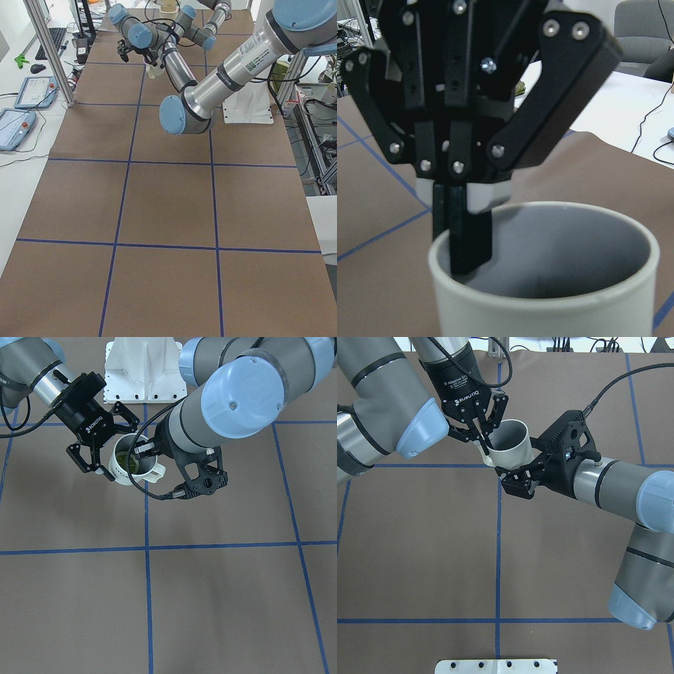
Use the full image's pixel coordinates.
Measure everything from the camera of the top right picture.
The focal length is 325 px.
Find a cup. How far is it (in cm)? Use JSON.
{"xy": [548, 310], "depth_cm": 9.8}
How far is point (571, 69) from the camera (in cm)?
12.5
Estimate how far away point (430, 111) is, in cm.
15.5
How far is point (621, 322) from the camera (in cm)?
10.7
